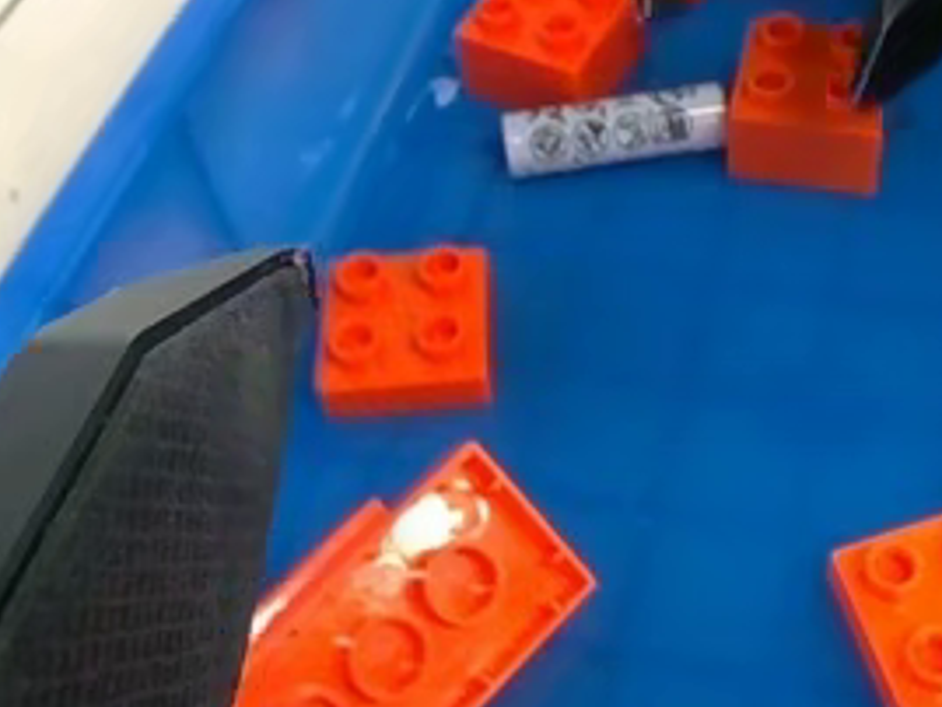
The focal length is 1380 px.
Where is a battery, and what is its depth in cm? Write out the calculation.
Position in the image: (614, 134)
Edges: (502, 146), (724, 115)
Size in the image = sqrt((724 - 502)^2 + (146 - 115)^2) = 224 px
Physical size: about 4.4 cm
Distance from the camera = focal length * physical size / size in the image = 1380 * 4.4 / 224 = 27.1 cm
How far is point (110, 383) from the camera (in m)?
0.07
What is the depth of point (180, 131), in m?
0.22
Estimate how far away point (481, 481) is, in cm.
21.4
